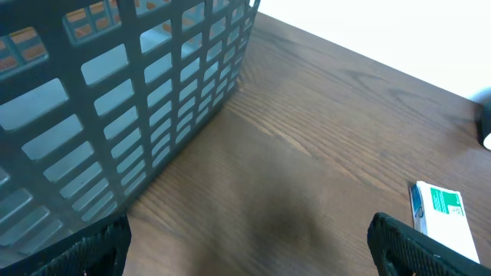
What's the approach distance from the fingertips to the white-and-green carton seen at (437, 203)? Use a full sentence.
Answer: Along the tool axis, the white-and-green carton seen at (437, 203) sits beyond the tool tip by 6.6 inches.
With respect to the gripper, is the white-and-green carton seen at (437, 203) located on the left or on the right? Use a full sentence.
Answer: In the photo, the white-and-green carton seen at (437, 203) is found to the right of the gripper.
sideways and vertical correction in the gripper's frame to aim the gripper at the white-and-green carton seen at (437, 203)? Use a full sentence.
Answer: The alignment correction needed for the white-and-green carton seen at (437, 203) in gripper coordinates is 9.2 inches to the right and 5.3 inches down.
